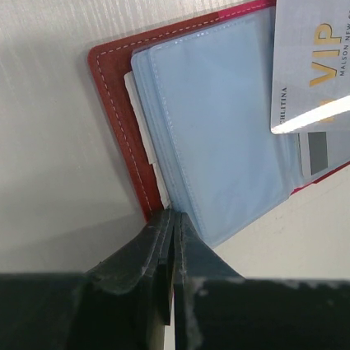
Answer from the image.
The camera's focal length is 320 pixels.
Question: Camera-to-grey credit card at (330,53) range? Reply in plain English.
Answer: In this image, the depth of the grey credit card at (330,53) is roughly 14.4 cm.

Question: If you measured from the camera, would the spot at (102,248) or the spot at (98,50) be closer? Reply in plain English.
Answer: Comparing how far the spot at (102,248) and the spot at (98,50) are from the camera, the nearer is the spot at (98,50).

Question: Length of the straight line joining the grey credit card at (330,53) and the spot at (98,50)? Reply in plain English.
Answer: The grey credit card at (330,53) and the spot at (98,50) are 10.2 cm apart.

